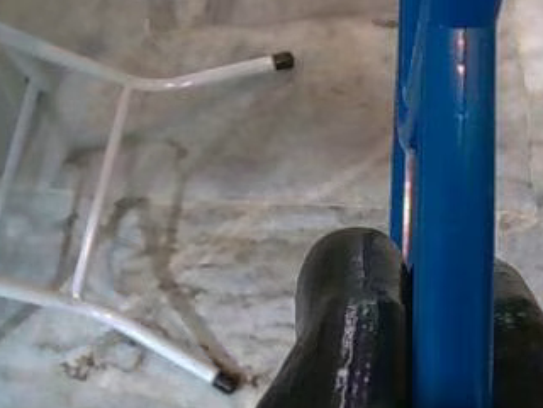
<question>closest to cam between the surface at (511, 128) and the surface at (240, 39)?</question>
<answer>The surface at (511, 128) is closer.</answer>
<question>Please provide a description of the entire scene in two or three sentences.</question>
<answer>A white tubular frame with black end caps is visible on the left, against a pale, stained surface with grey and brown marbling. On the right, a glossy blue post runs vertically through the view, with dark, rounded objects on either side of its lower portion.</answer>
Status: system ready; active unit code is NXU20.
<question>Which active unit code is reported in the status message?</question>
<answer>NXU20</answer>
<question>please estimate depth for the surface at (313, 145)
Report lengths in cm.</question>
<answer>Its depth is about 99.5 cm.</answer>
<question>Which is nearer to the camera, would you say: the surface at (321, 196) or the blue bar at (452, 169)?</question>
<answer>The blue bar at (452, 169), I think.</answer>
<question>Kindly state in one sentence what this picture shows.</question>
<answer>The picture shows a white tubular frame with black end caps and a glossy blue vertical post with dark, rounded objects beside it, against a pale, marbled surface.</answer>
